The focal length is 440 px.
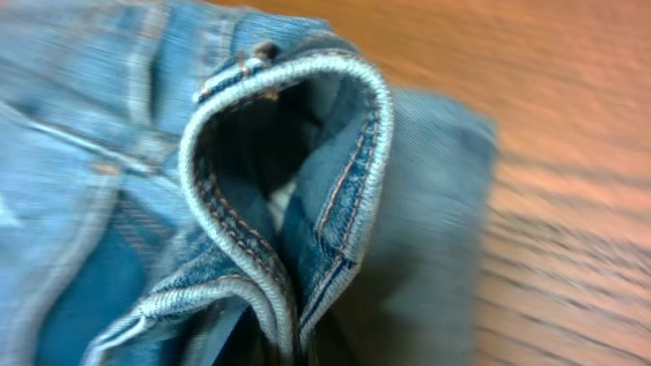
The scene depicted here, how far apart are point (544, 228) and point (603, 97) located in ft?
0.165

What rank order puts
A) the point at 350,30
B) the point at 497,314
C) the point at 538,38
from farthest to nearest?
the point at 350,30
the point at 538,38
the point at 497,314

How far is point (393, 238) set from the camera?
15.8 centimetres

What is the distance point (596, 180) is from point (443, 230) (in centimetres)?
5.1

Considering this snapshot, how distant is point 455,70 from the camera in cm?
17.3

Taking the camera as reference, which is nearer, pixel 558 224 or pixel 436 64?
pixel 558 224

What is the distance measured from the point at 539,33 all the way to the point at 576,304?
0.097 meters

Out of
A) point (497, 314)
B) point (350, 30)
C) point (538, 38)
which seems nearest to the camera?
point (497, 314)

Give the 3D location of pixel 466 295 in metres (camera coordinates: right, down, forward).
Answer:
(0.046, 0.037, 0.150)

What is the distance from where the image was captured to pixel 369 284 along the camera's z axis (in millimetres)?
154

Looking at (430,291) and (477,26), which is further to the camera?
(477,26)

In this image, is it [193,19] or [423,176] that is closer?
[423,176]

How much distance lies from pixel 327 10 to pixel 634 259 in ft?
0.484

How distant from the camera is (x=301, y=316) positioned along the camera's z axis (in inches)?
3.34

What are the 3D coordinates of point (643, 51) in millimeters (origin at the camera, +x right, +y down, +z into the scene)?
(108, -45, 157)

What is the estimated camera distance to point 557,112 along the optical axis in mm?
159

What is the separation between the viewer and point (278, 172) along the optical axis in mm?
133

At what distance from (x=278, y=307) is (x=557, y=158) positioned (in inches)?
4.64

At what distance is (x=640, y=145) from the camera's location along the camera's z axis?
0.150m

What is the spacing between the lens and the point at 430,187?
161 mm

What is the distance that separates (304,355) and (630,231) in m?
0.118

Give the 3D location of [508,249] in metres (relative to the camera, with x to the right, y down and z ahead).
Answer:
(0.060, 0.022, 0.151)

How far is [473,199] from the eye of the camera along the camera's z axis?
158 millimetres
